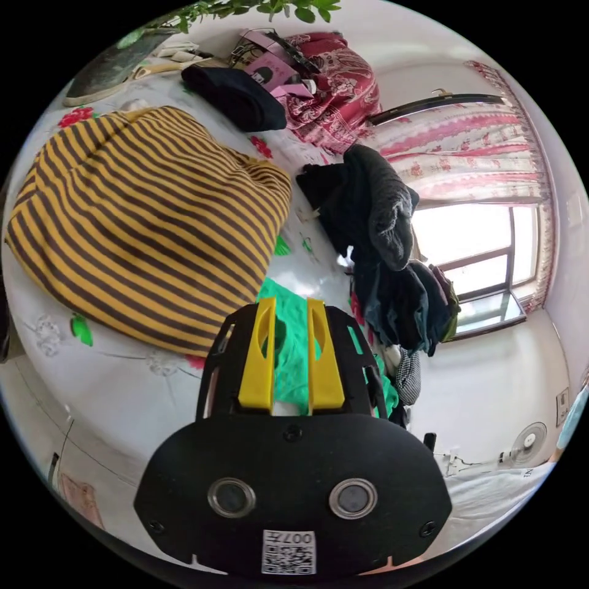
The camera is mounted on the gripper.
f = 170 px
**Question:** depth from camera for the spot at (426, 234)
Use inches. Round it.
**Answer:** 69

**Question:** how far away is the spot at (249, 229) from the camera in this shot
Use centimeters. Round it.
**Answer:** 21

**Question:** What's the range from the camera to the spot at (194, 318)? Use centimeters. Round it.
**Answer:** 17

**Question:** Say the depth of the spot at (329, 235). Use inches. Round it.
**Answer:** 25

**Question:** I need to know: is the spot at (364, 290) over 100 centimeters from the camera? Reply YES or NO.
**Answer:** NO.

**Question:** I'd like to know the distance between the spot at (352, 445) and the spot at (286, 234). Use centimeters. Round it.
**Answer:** 43

